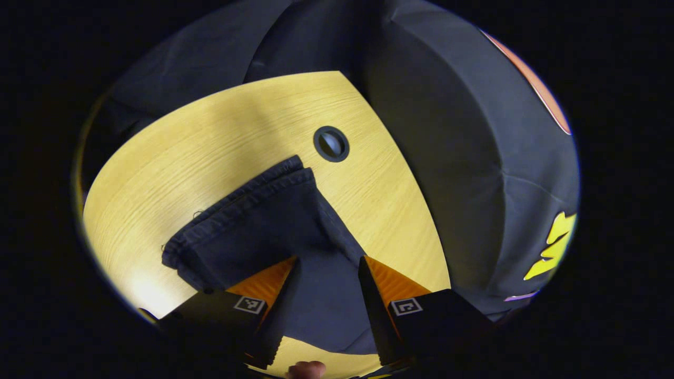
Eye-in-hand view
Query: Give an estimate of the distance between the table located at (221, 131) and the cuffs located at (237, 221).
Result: 10.1 cm.
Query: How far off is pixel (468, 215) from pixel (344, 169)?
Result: 27.7 cm.
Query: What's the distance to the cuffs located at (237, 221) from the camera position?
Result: 12.4 cm.
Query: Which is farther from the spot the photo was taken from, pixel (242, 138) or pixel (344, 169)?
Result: Pixel (344, 169).
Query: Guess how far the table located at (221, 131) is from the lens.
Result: 12.8 cm.
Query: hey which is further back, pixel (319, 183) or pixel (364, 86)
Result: Pixel (364, 86).
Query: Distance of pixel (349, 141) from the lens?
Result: 22.2 cm.
